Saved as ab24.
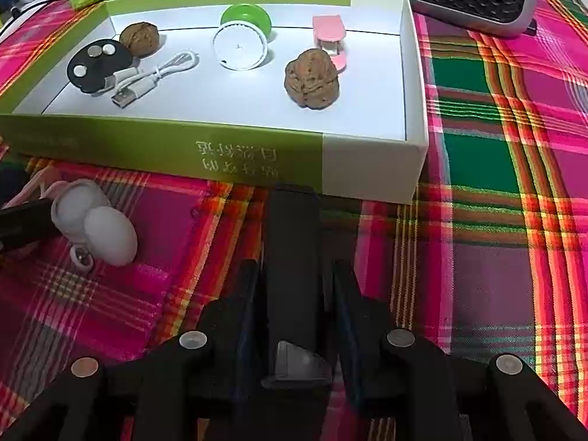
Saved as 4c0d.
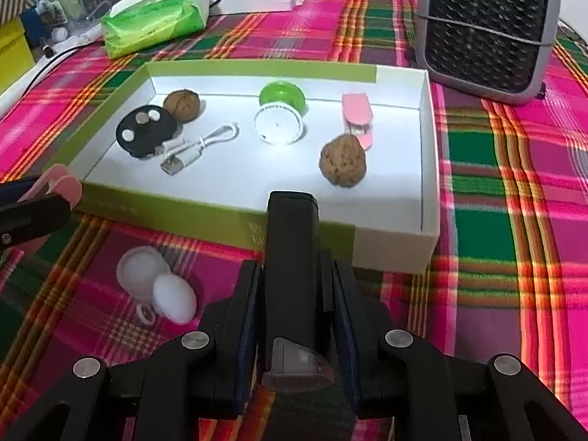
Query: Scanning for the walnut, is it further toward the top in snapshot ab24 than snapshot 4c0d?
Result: yes
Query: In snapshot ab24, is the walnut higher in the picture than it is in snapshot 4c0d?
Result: yes
